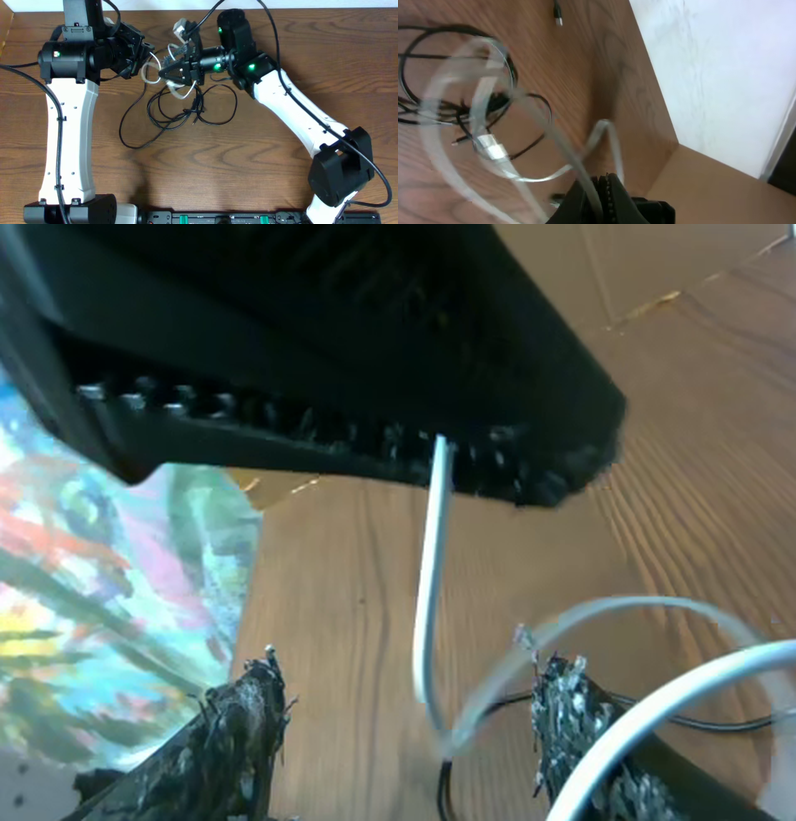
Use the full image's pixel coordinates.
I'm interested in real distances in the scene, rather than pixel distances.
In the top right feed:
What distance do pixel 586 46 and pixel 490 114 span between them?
9.58 inches

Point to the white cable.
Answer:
(583,169)

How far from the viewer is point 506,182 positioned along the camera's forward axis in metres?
0.445

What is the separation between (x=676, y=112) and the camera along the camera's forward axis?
0.829 meters

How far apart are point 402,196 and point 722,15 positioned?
627mm

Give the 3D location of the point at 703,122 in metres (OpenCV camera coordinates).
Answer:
(0.387, 0.038, 0.762)

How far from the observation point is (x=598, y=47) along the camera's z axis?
49.1 cm

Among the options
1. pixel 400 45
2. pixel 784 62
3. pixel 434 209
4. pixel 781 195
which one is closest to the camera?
pixel 400 45

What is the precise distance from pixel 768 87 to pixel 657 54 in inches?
11.09

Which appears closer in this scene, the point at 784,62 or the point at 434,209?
the point at 434,209

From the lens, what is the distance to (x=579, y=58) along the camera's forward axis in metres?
0.466

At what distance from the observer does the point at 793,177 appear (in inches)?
30.30

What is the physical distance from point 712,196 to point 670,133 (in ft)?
1.021

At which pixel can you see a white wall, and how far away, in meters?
(725, 71), 0.501 meters

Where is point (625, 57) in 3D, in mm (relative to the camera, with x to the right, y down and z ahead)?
(75, -149, 568)

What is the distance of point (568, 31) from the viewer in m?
0.422

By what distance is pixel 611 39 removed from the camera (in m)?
0.514

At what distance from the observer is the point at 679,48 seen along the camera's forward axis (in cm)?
53.6

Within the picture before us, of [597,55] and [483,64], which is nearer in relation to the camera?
[483,64]
